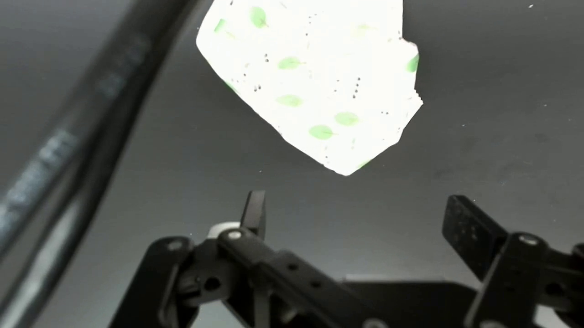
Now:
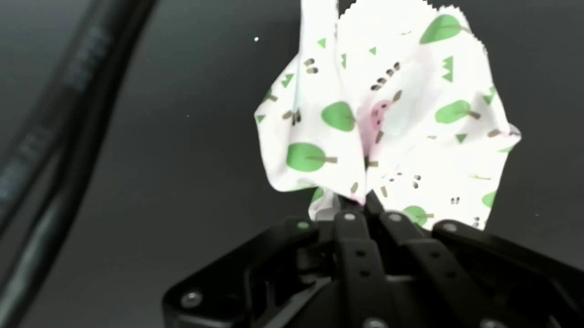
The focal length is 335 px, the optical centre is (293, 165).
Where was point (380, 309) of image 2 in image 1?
on the gripper
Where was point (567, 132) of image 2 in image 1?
[489, 57]
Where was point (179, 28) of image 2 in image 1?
out of view
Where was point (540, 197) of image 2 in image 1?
[466, 111]
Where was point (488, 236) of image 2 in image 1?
on the gripper
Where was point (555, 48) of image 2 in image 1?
out of view
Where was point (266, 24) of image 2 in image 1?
out of view
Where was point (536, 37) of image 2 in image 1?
out of view
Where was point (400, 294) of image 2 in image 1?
on the gripper
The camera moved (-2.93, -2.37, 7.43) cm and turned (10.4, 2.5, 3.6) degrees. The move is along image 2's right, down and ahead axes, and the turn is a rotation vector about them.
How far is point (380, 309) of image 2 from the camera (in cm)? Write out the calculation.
In image 1: it moves with the camera, so can't triangulate
Depth by eye ~ 7.3 cm
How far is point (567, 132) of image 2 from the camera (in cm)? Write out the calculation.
In image 1: (489, 57)
Lens distortion: small
Corrected for the turn = (489, 57) rotated by (-10.4, -2.5, -3.6) degrees = (457, 112)
Disparity in x = 457 - 567 = -110 px
Pixels from centre = 457 - 293 = 164 px
Depth = (focal length * move right - pixels from centre * move ahead) / disparity = (335 * (-2.93) - 164 * 7.43) / (-110) = (-981.55 - 1218.52) / (-110) = -2200.07 / (-110) = 20.0 cm
